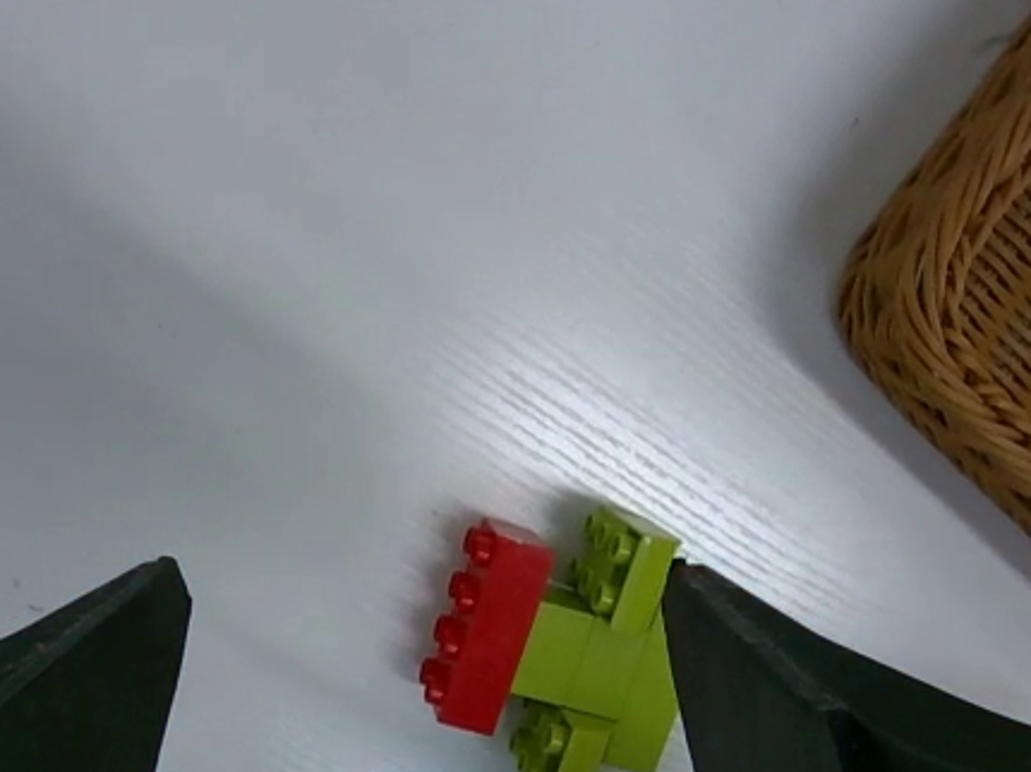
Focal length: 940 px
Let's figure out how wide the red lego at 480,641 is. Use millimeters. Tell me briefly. In reality, the red lego at 480,641 is 28 millimeters wide.
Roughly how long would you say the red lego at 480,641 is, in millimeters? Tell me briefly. The span of the red lego at 480,641 along its longest direction is 67 millimeters.
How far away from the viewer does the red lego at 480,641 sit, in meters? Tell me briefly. The distance between the lens and the red lego at 480,641 is 0.296 meters.
